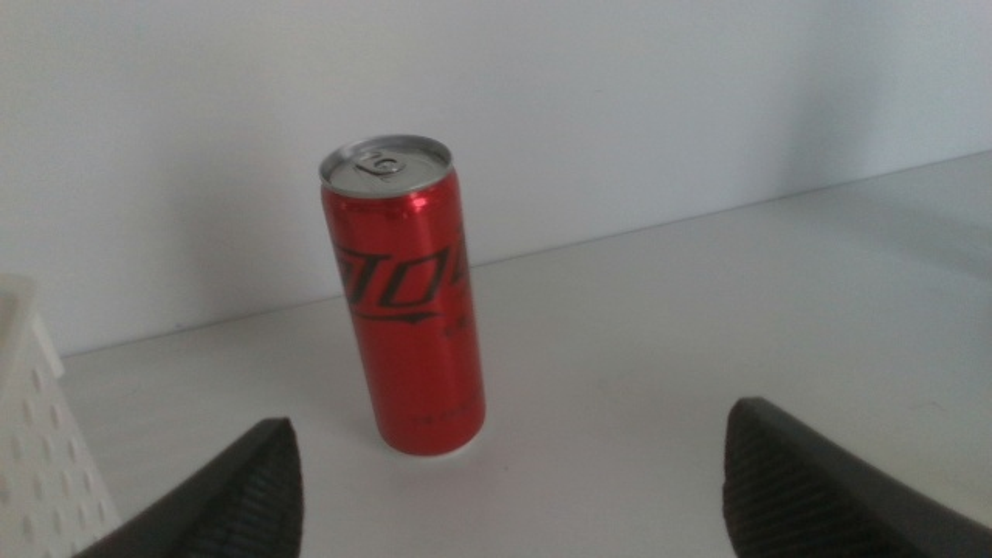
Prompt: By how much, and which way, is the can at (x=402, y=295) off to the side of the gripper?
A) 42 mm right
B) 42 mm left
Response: B

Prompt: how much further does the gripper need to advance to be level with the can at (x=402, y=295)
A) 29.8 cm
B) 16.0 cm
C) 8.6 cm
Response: B

